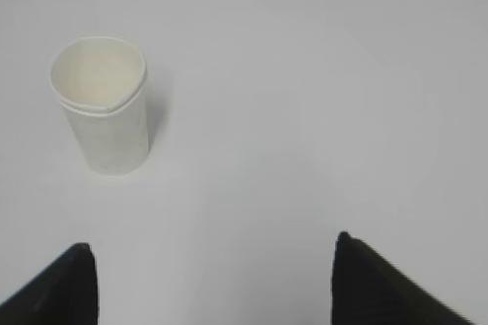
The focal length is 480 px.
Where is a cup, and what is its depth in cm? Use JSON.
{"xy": [98, 74], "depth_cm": 37.6}
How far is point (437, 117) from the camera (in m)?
0.437
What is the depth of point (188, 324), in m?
0.319
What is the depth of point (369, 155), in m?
0.410
